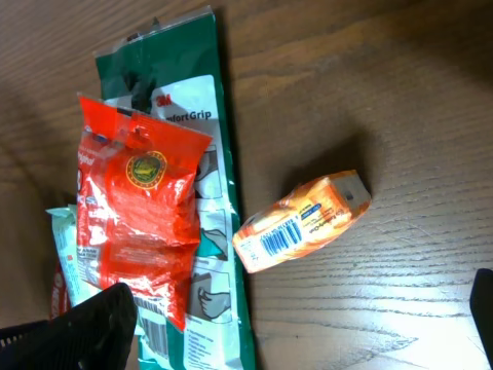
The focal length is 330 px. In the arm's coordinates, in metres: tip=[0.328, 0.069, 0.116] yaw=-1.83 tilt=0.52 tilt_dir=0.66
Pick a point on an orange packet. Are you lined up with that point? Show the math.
Orange packet: at (288, 231)
Where the gripper would land: (379, 217)
Gap right in the picture ≈ -0.038 m
Gap up in the picture ≈ -0.001 m
Picture right, in the arm's axes = (cos(yaw), sin(yaw)) = (cos(-1.83), sin(-1.83)) = (-0.256, -0.967)
Picture up, in the arm's axes = (-sin(yaw), cos(yaw)) = (0.967, -0.256)
Move = gap right · picture right + gap up · picture up = -0.038 · (-0.256, -0.967) + (-0.001) · (0.967, -0.256) = (0.009, 0.037) m
New position = tip + move = (0.328, 0.069) + (0.009, 0.037) = (0.337, 0.106) m
Distance to move = √(0.009² + 0.037²) = 0.038 m
Lined up (within 0.02 m)? 0.038 ≥ 0.02, so no
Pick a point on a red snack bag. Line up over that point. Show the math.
Red snack bag: at (141, 152)
Where the gripper would land: (379, 217)
Gap right in the picture ≈ -0.150 m
Gap up in the picture ≈ 0.039 m
Picture right, in the arm's axes = (cos(yaw), sin(yaw)) = (cos(-1.83), sin(-1.83)) = (-0.256, -0.967)
Picture up, in the arm's axes = (-sin(yaw), cos(yaw)) = (0.967, -0.256)
Move = gap right · picture right + gap up · picture up = -0.150 · (-0.256, -0.967) + 0.039 · (0.967, -0.256) = (0.076, 0.135) m
New position = tip + move = (0.328, 0.069) + (0.076, 0.135) = (0.404, 0.204) m
Distance to move = √(0.076² + 0.135²) = 0.155 m
Lined up before moving (within 0.02 m)? 0.155 ≥ 0.02, so no
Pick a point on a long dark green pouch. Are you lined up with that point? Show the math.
Long dark green pouch: at (159, 68)
Where the gripper would land: (379, 217)
Gap right in the picture ≈ -0.164 m
Gap up in the picture ≈ 0.101 m
Picture right, in the arm's axes = (cos(yaw), sin(yaw)) = (cos(-1.83), sin(-1.83)) = (-0.256, -0.967)
Picture up, in the arm's axes = (-sin(yaw), cos(yaw)) = (0.967, -0.256)
Move = gap right · picture right + gap up · picture up = -0.164 · (-0.256, -0.967) + 0.101 · (0.967, -0.256) = (0.140, 0.133) m
New position = tip + move = (0.328, 0.069) + (0.140, 0.133) = (0.468, 0.202) m
Distance to move = √(0.140² + 0.133²) = 0.193 m
Lined up (within 0.02 m)? 0.193 ≥ 0.02, so no
